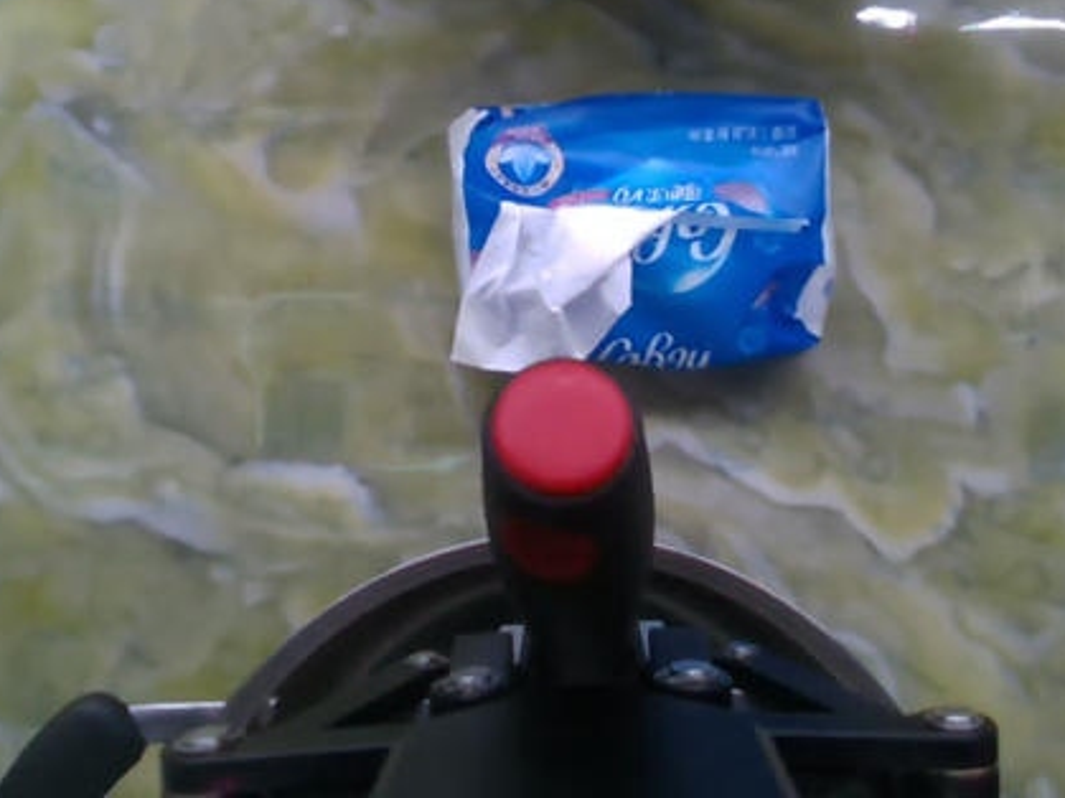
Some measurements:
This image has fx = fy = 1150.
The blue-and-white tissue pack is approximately 14.1 centimetres in width.
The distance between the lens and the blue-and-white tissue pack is 42.8 centimetres.
